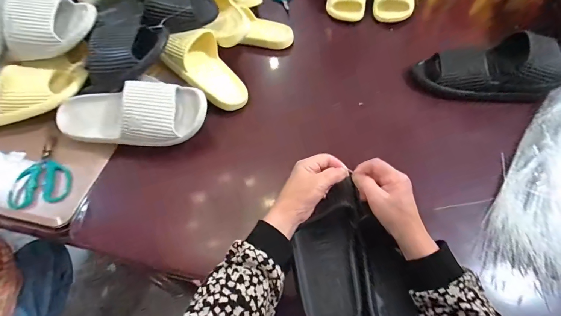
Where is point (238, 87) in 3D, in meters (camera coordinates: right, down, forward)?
(-0.092, -0.155, 0.639)

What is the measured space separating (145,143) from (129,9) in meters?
0.310

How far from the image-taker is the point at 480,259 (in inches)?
18.59

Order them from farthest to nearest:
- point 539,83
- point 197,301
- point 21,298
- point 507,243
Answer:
point 21,298 → point 539,83 → point 507,243 → point 197,301

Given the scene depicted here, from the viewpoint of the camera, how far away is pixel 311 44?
2.567 feet

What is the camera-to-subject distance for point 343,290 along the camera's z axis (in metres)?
0.408

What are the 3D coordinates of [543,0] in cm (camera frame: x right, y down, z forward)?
(77.0, -46.0, 85.6)

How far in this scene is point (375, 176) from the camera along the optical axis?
413 mm

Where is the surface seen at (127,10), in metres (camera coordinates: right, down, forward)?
(-0.322, -0.310, 0.615)

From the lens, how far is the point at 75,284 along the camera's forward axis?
1.044 m

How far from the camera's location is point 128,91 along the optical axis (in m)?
0.499

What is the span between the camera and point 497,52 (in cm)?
60.9

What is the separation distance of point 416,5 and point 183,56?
2.123 feet

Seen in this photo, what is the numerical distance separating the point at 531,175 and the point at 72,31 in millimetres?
860

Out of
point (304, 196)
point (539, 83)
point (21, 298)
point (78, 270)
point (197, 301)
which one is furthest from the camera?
point (78, 270)

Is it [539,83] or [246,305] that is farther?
[539,83]

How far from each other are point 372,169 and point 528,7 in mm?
918

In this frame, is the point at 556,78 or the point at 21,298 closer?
the point at 556,78

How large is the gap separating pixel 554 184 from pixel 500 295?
21.3 centimetres

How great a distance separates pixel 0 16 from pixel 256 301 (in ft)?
2.166

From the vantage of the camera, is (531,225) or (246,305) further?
(531,225)

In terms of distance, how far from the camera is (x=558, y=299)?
0.422 meters

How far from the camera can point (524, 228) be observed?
1.513 feet
